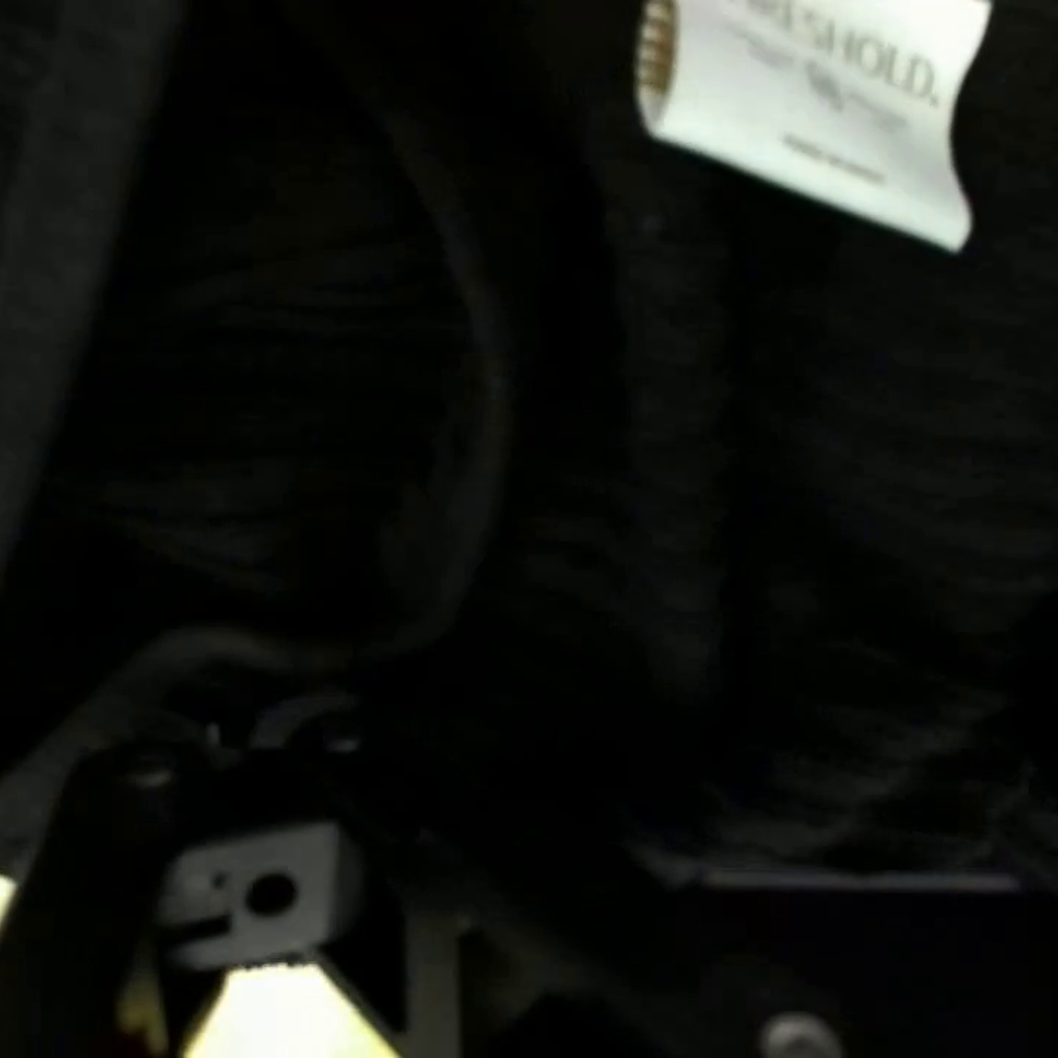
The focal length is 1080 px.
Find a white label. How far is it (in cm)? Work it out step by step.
Pixel: (830, 125)
Edges: (635, 94), (951, 124)
Size in the image = √((951 - 635)² + (124 - 94)²) = 317 px
Actual size ≈ 3.6 cm
Distance from the camera = focal length × actual size / size in the image = 1080 × 3.6 / 317 = 12.3 cm
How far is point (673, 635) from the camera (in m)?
0.142
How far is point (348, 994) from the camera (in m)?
0.111
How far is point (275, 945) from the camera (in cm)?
11.6
